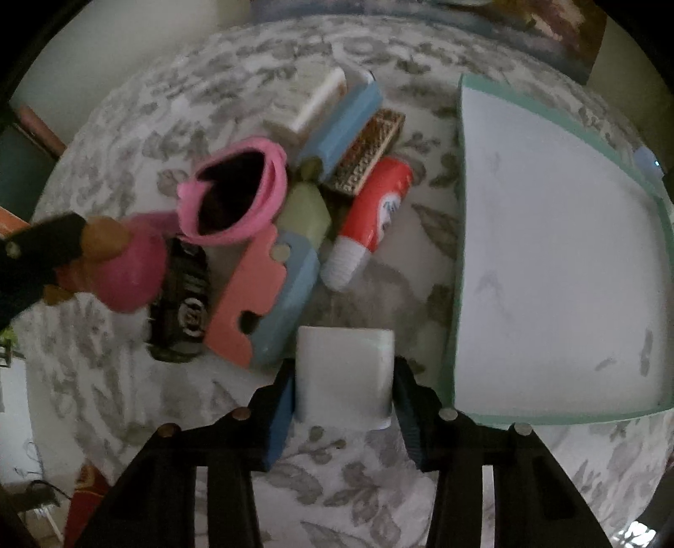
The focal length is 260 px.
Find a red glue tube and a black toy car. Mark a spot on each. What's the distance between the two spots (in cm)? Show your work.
Red glue tube: at (371, 215), depth ~ 11.6 cm
Black toy car: at (181, 304), depth ~ 10.9 cm
Difference in the image plane ~ 10.1 cm
Depth difference = 11.6 - 10.9 = 0.7 cm
Straight-line distance = sqrt(difference in the image plane**2 + depth difference**2) = sqrt(10.1**2 + 0.7**2) = 10.1 cm
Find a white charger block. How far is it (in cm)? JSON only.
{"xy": [344, 367], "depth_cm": 9.8}
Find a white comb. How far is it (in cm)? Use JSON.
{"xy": [316, 106], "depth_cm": 11.1}
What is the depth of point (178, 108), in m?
0.187
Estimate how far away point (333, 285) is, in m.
0.122
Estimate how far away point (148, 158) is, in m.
0.175
